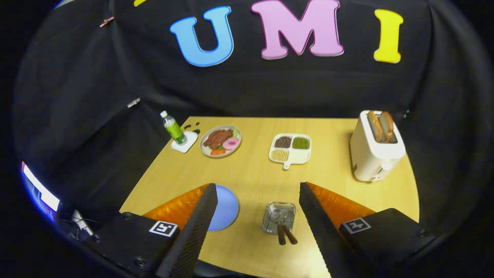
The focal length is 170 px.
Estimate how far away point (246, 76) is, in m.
0.781
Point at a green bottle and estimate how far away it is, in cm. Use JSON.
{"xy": [171, 125], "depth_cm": 70.8}
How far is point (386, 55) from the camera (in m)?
0.536
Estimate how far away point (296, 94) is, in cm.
79.8
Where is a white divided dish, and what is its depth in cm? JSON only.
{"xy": [297, 155], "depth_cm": 60.0}
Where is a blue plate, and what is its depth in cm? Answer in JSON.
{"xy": [226, 212], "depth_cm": 44.7}
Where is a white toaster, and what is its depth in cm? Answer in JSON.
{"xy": [376, 156], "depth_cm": 34.7}
